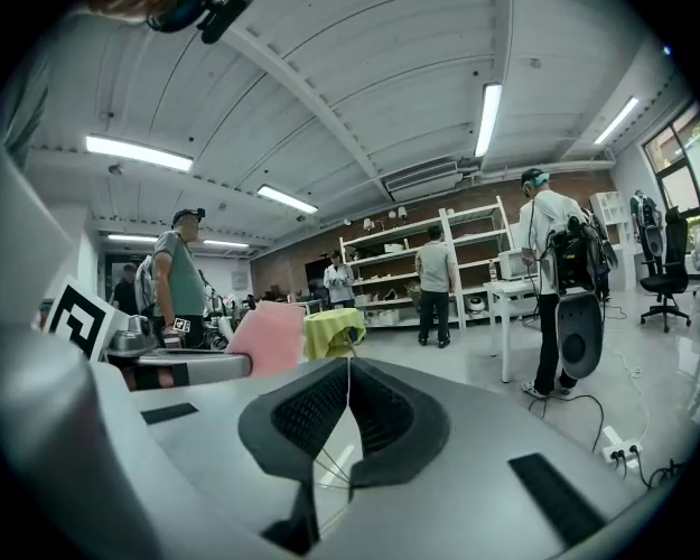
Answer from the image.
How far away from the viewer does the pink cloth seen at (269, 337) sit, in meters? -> It's 0.17 meters away.
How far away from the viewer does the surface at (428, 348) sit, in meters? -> It's 2.08 meters away.
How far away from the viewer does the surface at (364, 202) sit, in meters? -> It's 3.69 meters away.
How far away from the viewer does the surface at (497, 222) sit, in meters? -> It's 2.34 meters away.
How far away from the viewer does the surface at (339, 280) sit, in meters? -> It's 2.63 meters away.
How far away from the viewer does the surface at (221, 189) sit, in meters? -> It's 2.22 meters away.
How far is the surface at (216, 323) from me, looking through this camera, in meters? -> 2.24 meters from the camera.
